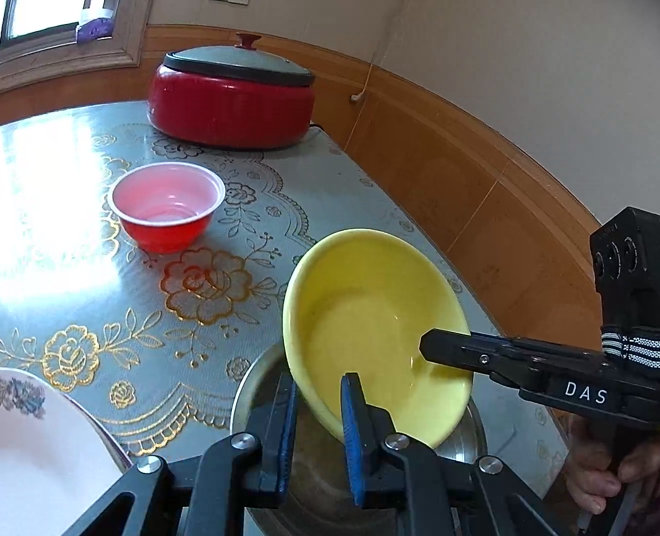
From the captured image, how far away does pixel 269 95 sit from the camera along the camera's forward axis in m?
0.44

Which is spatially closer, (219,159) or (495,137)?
(219,159)

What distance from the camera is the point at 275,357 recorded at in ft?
0.59

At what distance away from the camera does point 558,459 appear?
250 millimetres

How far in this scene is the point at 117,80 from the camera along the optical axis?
2.799 ft

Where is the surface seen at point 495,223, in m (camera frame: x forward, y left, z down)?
(1.009, -0.606, -0.174)

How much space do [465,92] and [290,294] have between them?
50.68 inches

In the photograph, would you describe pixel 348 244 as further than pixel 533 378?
Yes

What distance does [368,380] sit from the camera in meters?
0.16

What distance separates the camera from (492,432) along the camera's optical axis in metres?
0.26

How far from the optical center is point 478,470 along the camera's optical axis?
0.200 feet

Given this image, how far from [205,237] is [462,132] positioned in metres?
1.14

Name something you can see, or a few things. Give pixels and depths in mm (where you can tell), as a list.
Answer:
- yellow bowl (370, 322): 183 mm
- steel bowl (320, 517)
- table (44, 232)
- white patterned plate (4, 472)
- grey lid (241, 60): 409 mm
- red plastic bowl (167, 207): 305 mm

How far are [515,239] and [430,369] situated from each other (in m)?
0.99

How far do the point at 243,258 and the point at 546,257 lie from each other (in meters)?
0.98

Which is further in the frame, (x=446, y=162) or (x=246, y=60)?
(x=446, y=162)

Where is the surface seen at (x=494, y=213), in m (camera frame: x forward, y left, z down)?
(1.008, -0.603, -0.211)

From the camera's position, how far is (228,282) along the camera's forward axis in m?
0.28
